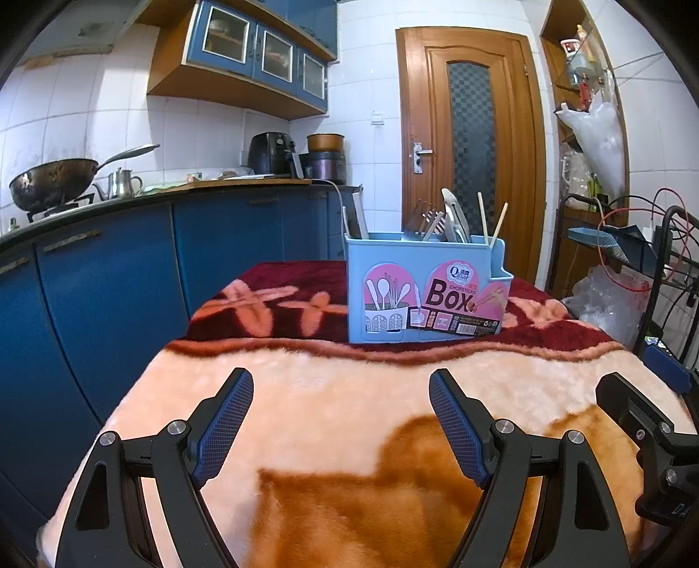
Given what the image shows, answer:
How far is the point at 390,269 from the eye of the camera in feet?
0.81

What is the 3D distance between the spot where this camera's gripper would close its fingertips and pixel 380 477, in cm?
7.2

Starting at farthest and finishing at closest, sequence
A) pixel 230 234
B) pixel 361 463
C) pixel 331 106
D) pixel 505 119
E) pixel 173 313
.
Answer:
pixel 331 106, pixel 505 119, pixel 230 234, pixel 173 313, pixel 361 463

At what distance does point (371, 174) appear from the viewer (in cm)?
153.1

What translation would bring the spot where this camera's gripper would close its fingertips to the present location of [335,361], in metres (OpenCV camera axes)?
(-0.007, 0.021, 0.109)

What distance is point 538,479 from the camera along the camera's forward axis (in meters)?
0.10

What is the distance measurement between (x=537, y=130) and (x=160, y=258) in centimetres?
181.7

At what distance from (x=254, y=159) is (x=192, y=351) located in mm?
1203

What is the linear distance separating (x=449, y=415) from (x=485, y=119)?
5.333 feet

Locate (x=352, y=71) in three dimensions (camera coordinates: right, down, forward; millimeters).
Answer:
(55, -1474, 1286)

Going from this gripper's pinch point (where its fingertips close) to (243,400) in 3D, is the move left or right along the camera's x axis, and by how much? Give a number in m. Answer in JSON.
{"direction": "left", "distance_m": 0.041}

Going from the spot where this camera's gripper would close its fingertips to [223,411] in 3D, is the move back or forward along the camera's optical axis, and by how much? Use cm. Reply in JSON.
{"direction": "back", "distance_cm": 5.0}

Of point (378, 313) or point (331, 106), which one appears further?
point (331, 106)

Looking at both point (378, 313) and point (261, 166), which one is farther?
point (261, 166)

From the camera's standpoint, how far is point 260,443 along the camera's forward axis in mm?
153

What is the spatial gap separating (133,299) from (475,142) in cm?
164.1

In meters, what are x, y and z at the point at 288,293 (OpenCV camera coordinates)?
(-0.083, -0.008, 0.398)

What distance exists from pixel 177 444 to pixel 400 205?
1.64 m

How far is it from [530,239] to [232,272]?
1505 millimetres

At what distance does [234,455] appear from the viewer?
0.14 m

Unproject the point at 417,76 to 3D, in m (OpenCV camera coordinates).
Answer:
(0.417, -1.259, 1.099)

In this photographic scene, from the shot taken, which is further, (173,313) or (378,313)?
(173,313)

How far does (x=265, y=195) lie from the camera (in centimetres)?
87.3

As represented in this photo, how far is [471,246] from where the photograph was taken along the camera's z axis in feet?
0.78

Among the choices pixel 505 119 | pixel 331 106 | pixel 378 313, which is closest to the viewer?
pixel 378 313

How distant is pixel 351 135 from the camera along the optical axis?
1479mm

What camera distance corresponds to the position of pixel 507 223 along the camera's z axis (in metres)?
1.27
